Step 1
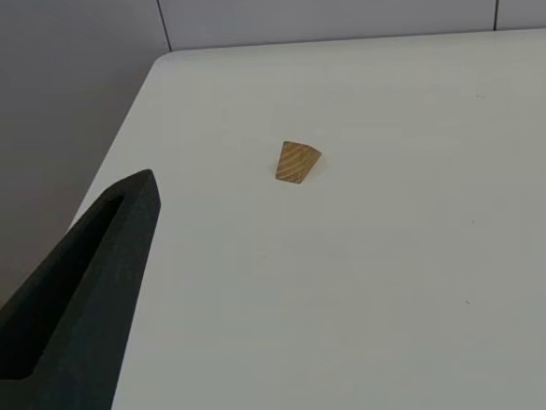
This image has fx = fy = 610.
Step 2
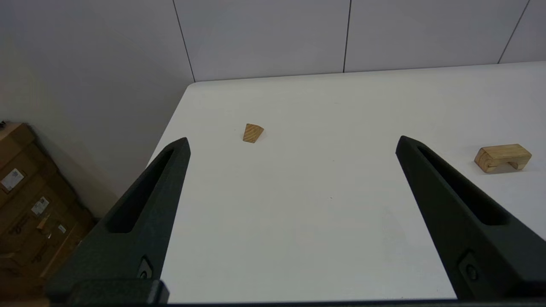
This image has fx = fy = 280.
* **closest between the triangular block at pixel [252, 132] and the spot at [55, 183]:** The triangular block at pixel [252, 132].
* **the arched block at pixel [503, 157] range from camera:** 41 cm.
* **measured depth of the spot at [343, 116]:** 57 cm.
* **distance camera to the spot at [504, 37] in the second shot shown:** 66 cm.
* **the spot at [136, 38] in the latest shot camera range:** 67 cm.
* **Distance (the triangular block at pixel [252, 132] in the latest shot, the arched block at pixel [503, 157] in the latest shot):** 40 cm.
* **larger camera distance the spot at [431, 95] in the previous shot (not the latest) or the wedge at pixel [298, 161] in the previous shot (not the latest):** The spot at [431, 95] in the previous shot (not the latest).
